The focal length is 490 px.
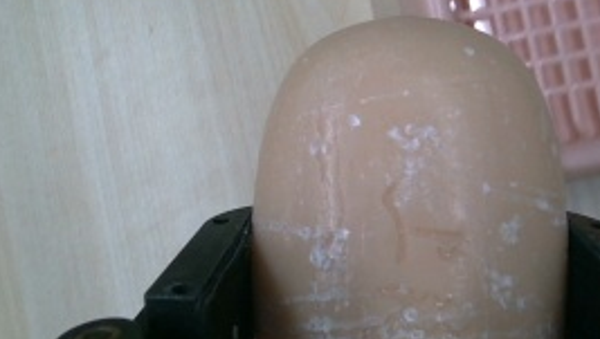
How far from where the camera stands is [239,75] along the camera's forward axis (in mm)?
178

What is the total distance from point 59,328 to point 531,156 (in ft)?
0.550

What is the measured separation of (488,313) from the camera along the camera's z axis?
0.213 ft

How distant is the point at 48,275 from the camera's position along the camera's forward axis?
6.99 inches

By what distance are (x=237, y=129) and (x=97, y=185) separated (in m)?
0.053

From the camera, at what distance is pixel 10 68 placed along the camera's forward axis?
0.189m

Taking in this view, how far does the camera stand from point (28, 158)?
184 millimetres

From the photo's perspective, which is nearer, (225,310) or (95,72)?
(225,310)

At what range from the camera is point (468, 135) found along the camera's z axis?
0.067 metres

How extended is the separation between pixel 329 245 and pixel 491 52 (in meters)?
0.038

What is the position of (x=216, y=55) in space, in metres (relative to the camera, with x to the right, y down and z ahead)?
(-0.029, -0.040, 0.180)

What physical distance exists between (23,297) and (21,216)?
0.093 ft

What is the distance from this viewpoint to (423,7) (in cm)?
14.3

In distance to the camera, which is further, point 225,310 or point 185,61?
point 185,61

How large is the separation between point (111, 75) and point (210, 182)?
0.174 feet

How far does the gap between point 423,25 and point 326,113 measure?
2.2 cm

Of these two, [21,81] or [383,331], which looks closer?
[383,331]

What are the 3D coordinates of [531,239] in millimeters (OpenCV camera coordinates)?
(34, 10, 67)

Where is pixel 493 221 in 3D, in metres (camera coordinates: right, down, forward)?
(0.027, 0.007, 0.066)

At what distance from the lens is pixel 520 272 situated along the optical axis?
0.066 meters

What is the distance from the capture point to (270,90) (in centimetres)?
17.5
